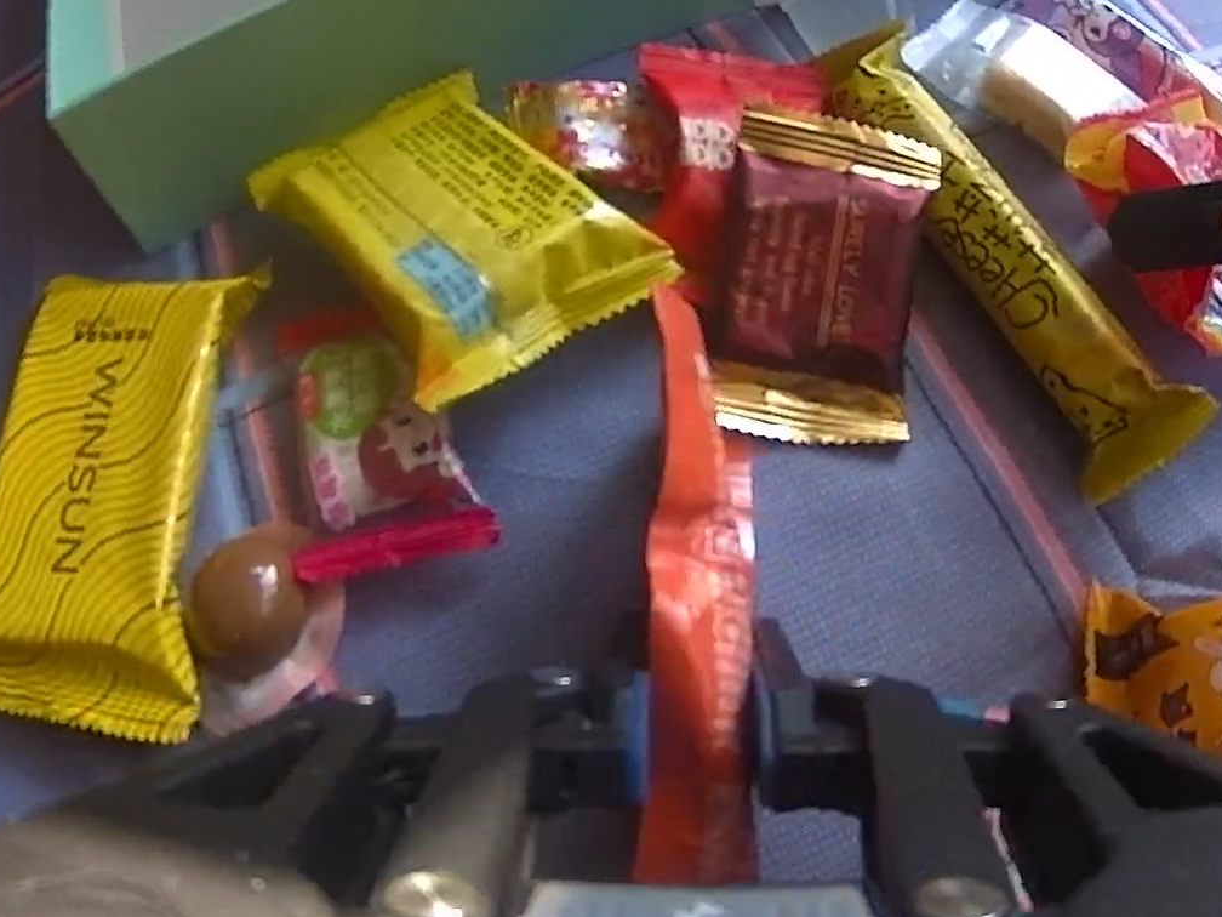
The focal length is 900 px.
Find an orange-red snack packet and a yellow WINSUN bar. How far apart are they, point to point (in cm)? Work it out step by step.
Orange-red snack packet: at (701, 562), depth ~ 13.2 cm
Yellow WINSUN bar: at (90, 490), depth ~ 16.3 cm
Gap in the image plane ~ 13.2 cm
Depth gap = 16.3 - 13.2 = 3.1 cm
Straight-line distance = sqrt(gap in the image plane**2 + depth gap**2) = sqrt(13.2**2 + 3.1**2) = 13.6 cm
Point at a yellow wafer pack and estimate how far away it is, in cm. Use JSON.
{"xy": [468, 237], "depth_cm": 17.8}
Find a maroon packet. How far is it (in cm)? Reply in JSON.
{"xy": [826, 273], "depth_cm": 19.5}
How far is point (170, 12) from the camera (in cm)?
25.0
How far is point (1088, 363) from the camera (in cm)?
18.2
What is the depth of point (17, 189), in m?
0.220
